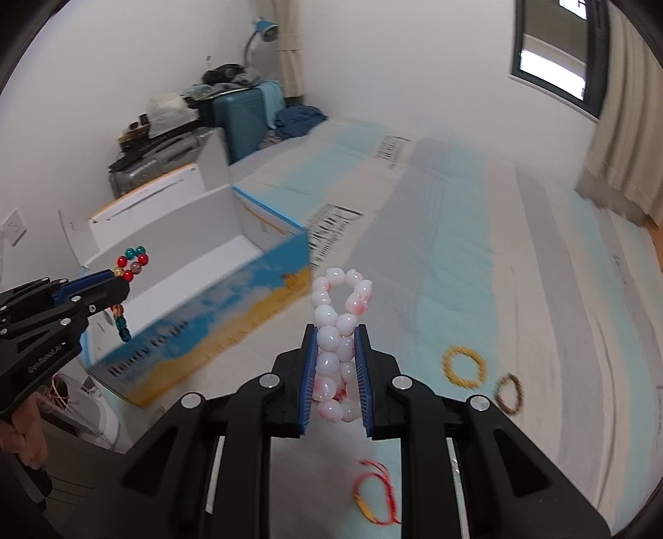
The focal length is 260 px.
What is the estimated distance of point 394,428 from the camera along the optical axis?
0.063m

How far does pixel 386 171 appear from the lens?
78.2cm

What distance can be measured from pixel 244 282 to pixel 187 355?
12.6 centimetres

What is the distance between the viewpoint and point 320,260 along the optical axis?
18.45 inches

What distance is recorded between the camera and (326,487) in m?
0.208

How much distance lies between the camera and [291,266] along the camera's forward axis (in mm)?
347

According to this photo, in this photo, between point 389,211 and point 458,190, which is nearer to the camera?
point 389,211

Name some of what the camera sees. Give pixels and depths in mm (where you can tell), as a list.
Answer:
- box [199, 314]: 260 mm
- white bead bracelet [338, 348]

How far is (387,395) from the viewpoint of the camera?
74 mm

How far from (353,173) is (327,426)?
69.9 cm

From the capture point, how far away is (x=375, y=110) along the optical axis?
101.5 centimetres

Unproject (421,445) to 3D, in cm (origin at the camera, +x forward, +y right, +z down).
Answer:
(4.9, 2.0, 4.3)

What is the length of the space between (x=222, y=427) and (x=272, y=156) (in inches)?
37.61

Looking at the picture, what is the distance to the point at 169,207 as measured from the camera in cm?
54.3

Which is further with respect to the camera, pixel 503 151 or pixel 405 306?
pixel 503 151

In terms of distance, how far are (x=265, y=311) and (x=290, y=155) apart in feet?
2.299

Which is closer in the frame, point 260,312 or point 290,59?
point 260,312

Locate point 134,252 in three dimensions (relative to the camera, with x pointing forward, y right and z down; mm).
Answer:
(153, -160, -14)
